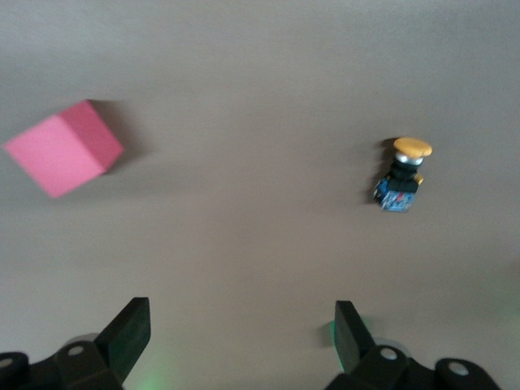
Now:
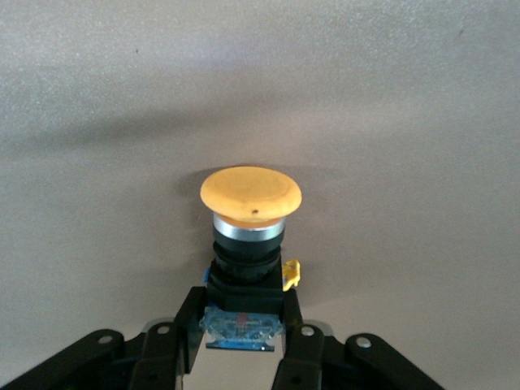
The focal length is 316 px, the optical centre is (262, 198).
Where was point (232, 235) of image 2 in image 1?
[406, 162]
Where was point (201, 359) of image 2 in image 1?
[357, 226]
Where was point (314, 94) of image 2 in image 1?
[433, 112]
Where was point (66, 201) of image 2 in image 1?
[329, 149]
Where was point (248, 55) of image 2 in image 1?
[414, 98]
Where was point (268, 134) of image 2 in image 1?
[413, 126]
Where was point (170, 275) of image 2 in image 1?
[358, 183]
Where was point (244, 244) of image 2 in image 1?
[409, 165]
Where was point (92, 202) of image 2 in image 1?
[339, 150]
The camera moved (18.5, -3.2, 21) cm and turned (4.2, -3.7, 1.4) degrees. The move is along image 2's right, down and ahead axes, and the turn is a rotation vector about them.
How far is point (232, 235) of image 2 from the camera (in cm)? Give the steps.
In image 1: (406, 162)
Lens distortion: small
Without the rotation = (406, 162) rotated by (-4.2, 3.7, -1.4) degrees = (430, 181)
Shift in x = 430 - 232 = 198 px
Pixels from centre = 430 - 262 = 168 px
Depth = (focal length × move right - pixels from centre × move ahead) / shift = (316 × 18.5 - 168 × 21) / 198 = (5846 - 3528) / 198 = 2318 / 198 = 11.7 cm
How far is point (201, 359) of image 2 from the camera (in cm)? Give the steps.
In image 1: (357, 226)
Lens distortion: small
Without the rotation = (357, 226) rotated by (-4.2, 3.7, -1.4) degrees = (382, 248)
Shift in x = 382 - 201 = 181 px
Pixels from centre = 382 - 262 = 120 px
Depth = (focal length × move right - pixels from centre × move ahead) / shift = (316 × 18.5 - 120 × 21) / 181 = (5846 - 2520) / 181 = 3326 / 181 = 18.4 cm
